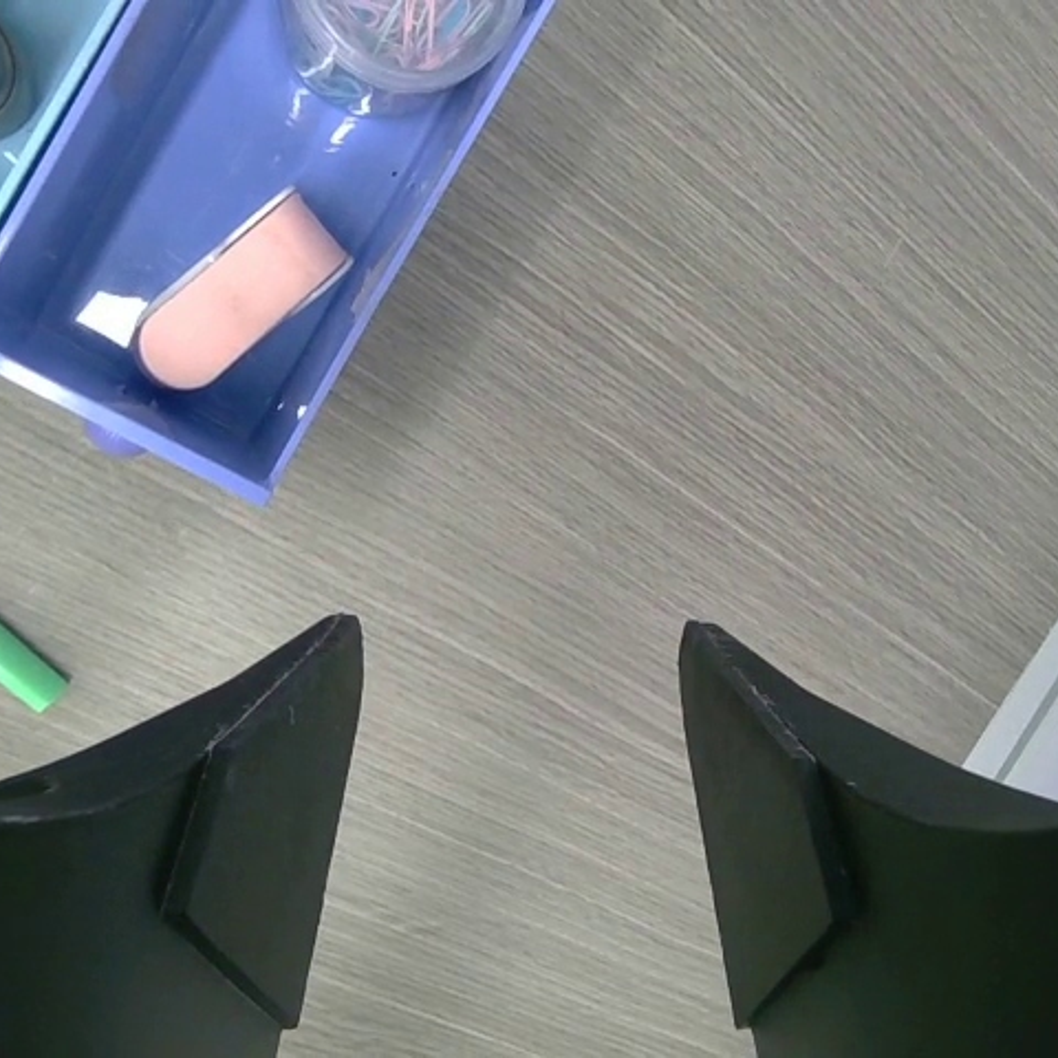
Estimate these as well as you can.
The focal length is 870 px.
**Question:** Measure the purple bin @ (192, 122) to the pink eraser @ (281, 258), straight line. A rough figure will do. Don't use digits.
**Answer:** Two inches.

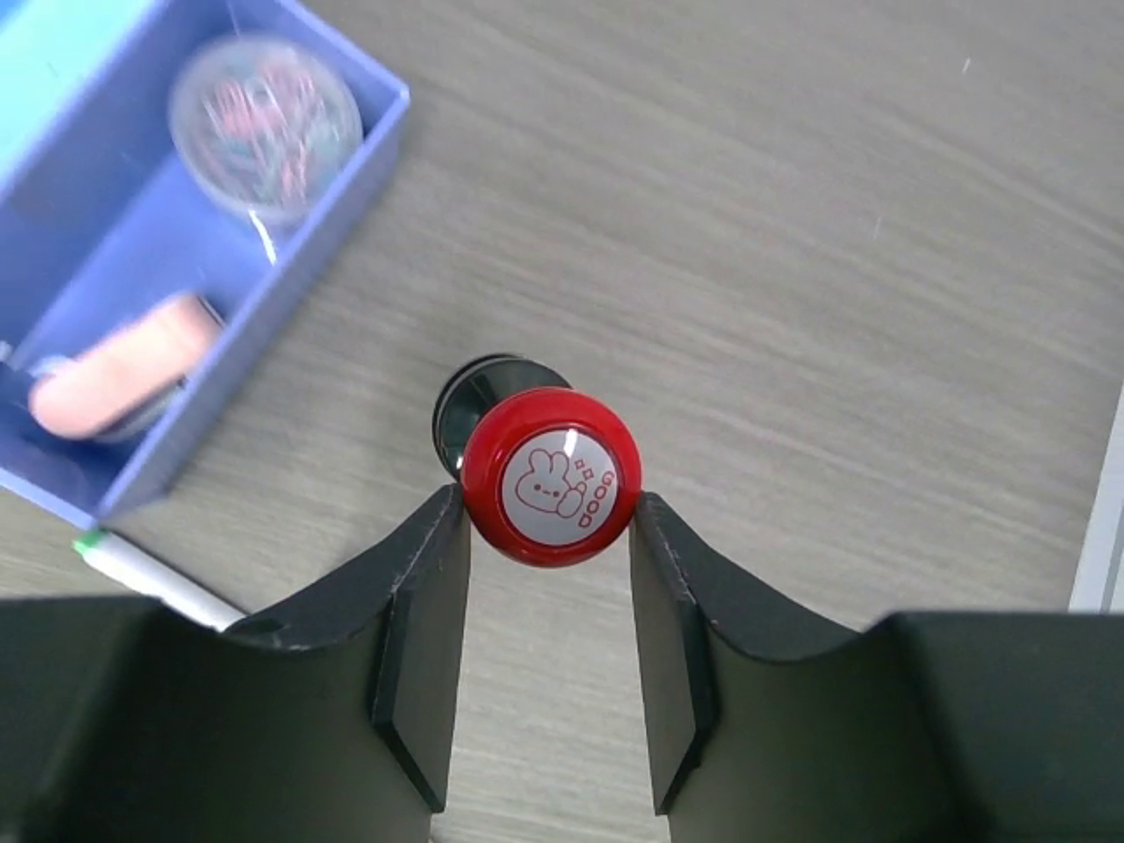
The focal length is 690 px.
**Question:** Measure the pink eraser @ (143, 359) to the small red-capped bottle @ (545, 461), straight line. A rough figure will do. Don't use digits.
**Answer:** Seven inches.

